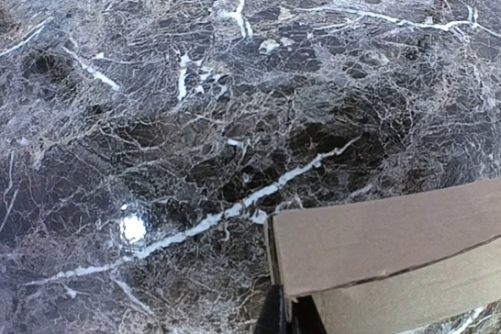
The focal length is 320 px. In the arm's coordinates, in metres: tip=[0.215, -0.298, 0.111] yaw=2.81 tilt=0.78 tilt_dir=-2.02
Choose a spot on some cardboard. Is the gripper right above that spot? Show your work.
Cardboard: at (388, 266)
Where the gripper would land: (293, 297)
Error right in the image: about 0.027 m
Error up in the image: about 0.009 m
Image right, in the arm's axes = (cos(yaw), sin(yaw)) = (cos(2.81), sin(2.81)) = (-0.946, 0.326)
Image up, in the arm's axes = (-sin(yaw), cos(yaw)) = (-0.326, -0.946)
Move = error right * image right + error up * image up = 0.027 * (-0.946, 0.326) + 0.009 * (-0.326, -0.946) = (-0.028, 0.000) m
New position = tip + move = (0.215, -0.298) + (-0.028, 0.000) = (0.187, -0.298) m
Distance to move = sqrt((-0.028)^2 + 0.000^2) = 0.028 m
Lined up (within 0.02 m)? 0.028 >= 0.02, so no
